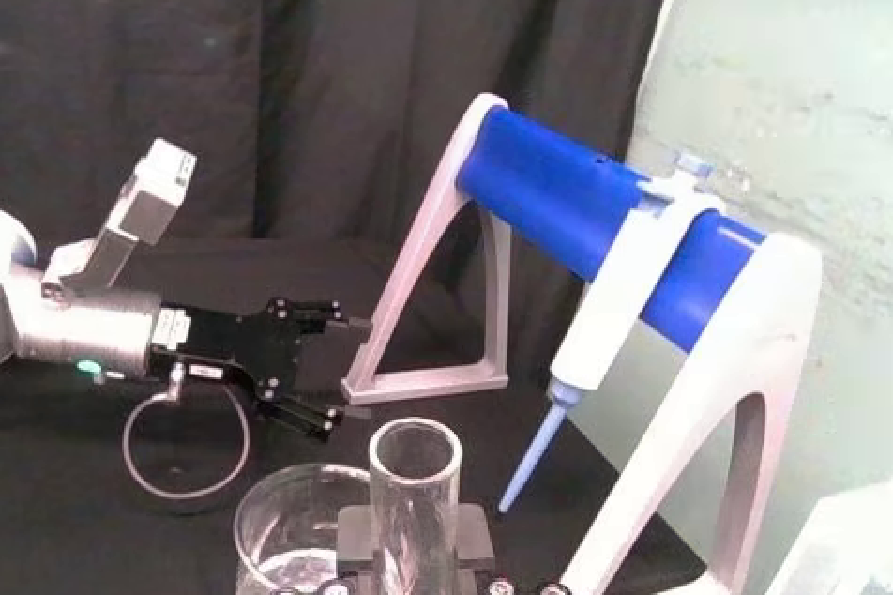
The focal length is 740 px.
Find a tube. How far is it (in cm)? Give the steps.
Pixel: (413, 451)
Edges: (374, 549), (454, 549)
Size in the image = 454 - 374 = 80 px
Real size ≈ 1.5 cm
Distance from the camera = focal length × real size / size in the image = 740 × 1.5 / 80 = 13.9 cm
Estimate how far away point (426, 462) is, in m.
0.139
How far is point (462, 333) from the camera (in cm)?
81.1
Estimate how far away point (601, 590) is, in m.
0.412
